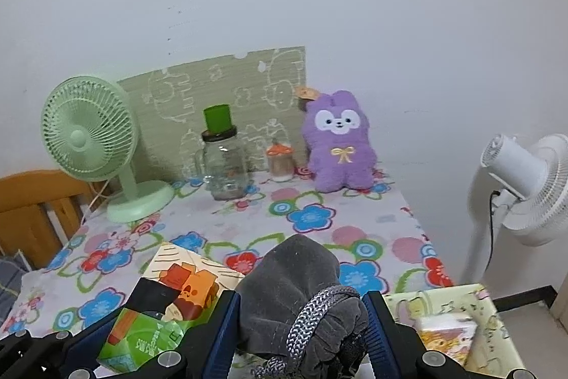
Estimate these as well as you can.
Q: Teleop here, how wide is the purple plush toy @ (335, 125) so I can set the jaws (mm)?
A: Roughly 126 millimetres.
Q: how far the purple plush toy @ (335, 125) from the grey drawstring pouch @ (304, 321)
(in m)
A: Around 0.549 metres.
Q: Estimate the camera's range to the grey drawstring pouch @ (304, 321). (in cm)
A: Depth: 10.1 centimetres.
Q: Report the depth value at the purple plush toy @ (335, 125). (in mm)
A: It's roughly 598 millimetres from the lens.
